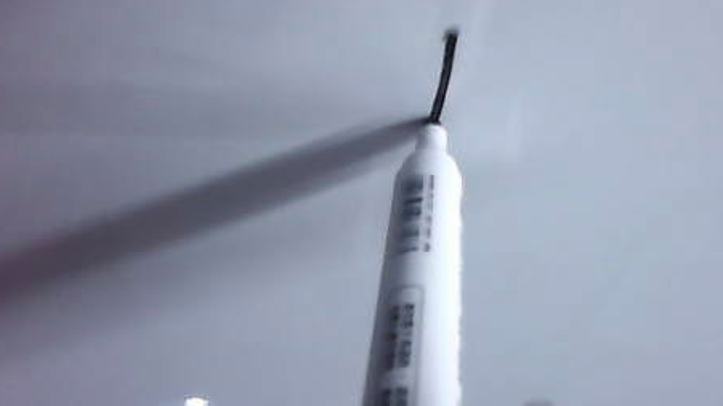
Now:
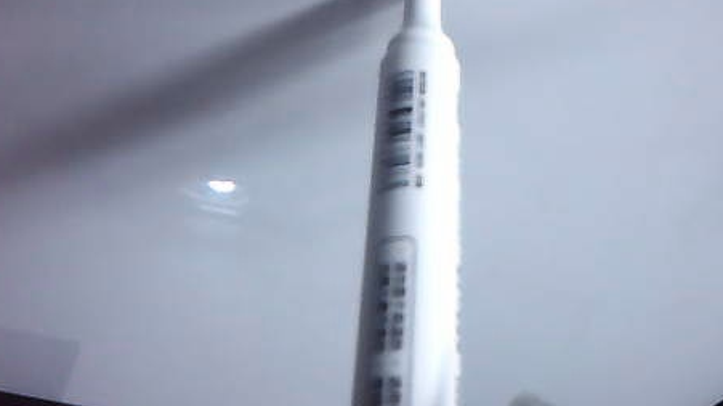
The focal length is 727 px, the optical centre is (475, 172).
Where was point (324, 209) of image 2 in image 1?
out of view
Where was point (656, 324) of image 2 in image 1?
out of view
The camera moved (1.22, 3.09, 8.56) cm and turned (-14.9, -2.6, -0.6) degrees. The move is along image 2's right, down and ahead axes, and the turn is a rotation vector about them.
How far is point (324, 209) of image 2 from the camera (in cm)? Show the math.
Match in image 1: out of view, so can't triangulate
Estimated depth ≈ 23.0 cm
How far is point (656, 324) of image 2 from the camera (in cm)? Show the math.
Match in image 1: out of view, so can't triangulate
Estimated depth ≈ 27.2 cm
